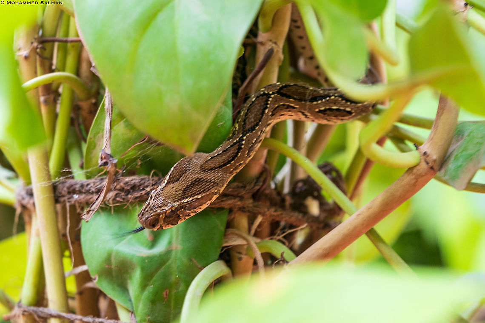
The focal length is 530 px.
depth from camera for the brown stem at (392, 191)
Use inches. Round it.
14 inches
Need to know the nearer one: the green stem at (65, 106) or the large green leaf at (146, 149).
the large green leaf
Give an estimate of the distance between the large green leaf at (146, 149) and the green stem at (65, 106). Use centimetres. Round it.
11 centimetres
